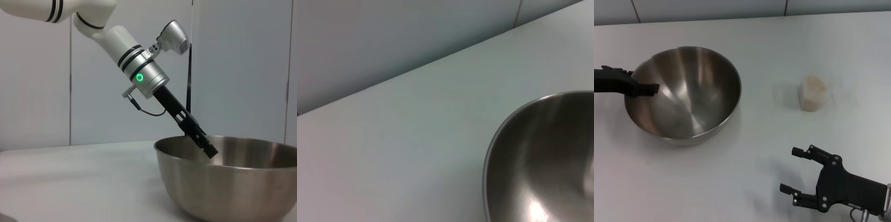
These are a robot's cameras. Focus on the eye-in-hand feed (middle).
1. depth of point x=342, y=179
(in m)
0.279
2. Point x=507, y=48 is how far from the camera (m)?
0.436
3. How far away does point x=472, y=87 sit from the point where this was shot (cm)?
37.5
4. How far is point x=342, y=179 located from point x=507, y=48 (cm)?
30.1
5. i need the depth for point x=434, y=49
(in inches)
16.6
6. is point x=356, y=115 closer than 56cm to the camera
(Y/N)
Y
